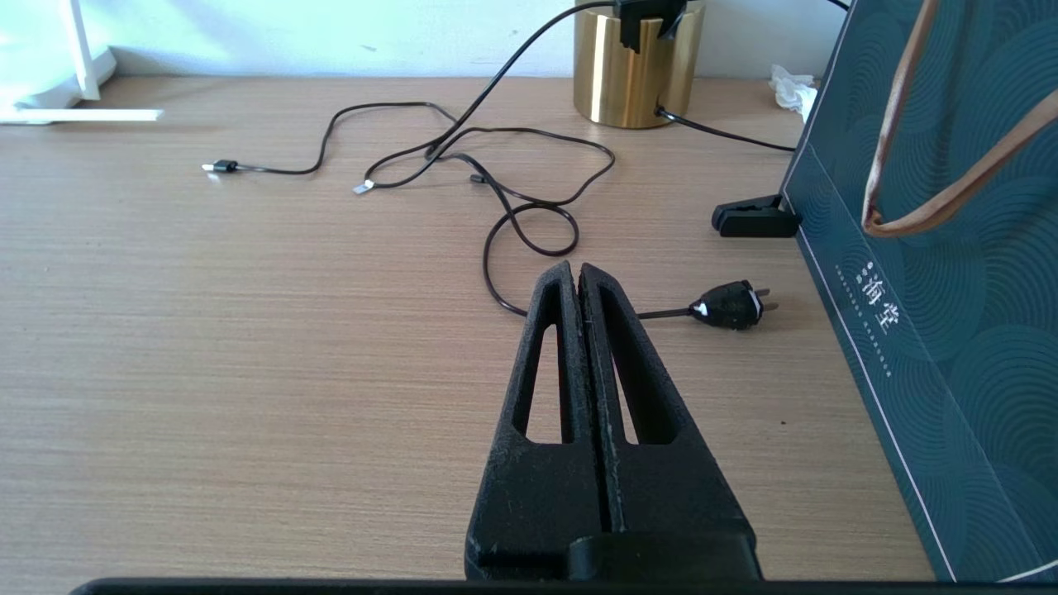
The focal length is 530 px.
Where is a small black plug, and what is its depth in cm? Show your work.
Location: (729, 307)
Edges: (721, 285), (744, 329)
Size in pixels = √((744 − 721)² + (329 − 285)²) = 50 px
Physical size ≈ 3.1 cm
Depth = focal length × physical size / size in pixels = 530 × 3.1 / 50 = 32.9 cm
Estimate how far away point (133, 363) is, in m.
0.336
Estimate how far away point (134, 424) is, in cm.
30.5
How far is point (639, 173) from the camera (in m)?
0.463
